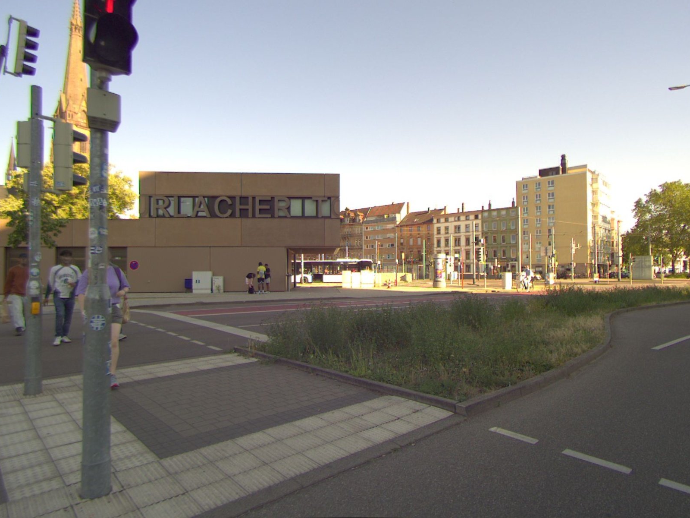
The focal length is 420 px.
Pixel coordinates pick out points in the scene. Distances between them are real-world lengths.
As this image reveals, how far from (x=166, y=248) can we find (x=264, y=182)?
747 centimetres

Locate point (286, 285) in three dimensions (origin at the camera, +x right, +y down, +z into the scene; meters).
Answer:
(-4.11, 1.77, 29.76)

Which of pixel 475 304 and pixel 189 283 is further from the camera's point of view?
pixel 189 283

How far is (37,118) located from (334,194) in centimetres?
2340

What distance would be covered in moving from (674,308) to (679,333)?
7.14 metres

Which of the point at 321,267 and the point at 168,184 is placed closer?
the point at 168,184

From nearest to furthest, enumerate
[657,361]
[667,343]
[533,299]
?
[657,361] < [667,343] < [533,299]

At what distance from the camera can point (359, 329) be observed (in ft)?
26.5

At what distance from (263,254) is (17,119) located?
22744 millimetres

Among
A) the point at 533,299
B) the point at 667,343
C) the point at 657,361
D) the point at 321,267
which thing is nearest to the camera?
the point at 657,361

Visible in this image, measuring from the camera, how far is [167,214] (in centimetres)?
2757

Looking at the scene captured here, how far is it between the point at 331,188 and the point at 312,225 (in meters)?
2.72

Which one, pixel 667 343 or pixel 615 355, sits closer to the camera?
pixel 615 355

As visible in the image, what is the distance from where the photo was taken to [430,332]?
5989 millimetres

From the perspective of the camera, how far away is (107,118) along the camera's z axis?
279 centimetres

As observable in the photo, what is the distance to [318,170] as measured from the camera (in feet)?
91.9

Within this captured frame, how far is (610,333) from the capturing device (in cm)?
948

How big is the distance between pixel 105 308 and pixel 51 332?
6.98 meters

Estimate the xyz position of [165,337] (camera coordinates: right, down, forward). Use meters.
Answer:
(-3.71, 1.57, 8.88)

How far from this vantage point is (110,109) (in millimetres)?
2811

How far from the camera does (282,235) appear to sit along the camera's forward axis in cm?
2797

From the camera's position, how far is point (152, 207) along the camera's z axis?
27.5 meters

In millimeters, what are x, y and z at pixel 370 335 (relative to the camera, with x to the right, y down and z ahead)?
(434, 1274, 7369)
